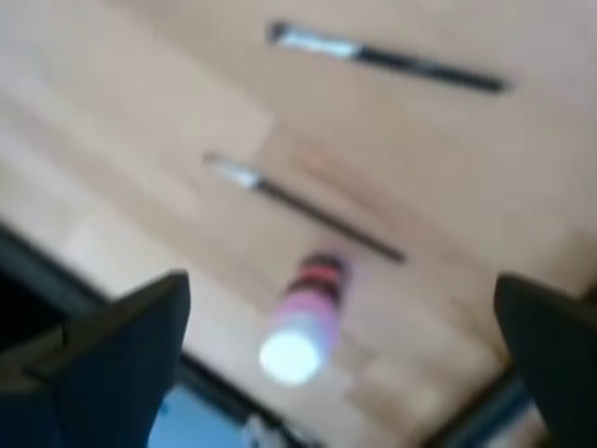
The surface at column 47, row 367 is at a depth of 61 mm.
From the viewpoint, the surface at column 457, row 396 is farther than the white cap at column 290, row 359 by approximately 100 mm.
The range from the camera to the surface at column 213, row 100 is 268 mm.
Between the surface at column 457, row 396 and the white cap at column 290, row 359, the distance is 160 mm.
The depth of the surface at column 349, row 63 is 243 mm.
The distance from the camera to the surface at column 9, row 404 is 52 mm.
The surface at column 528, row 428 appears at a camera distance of 286 mm.
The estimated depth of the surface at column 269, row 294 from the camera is 302 mm.
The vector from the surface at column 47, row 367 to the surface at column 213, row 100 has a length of 229 mm.
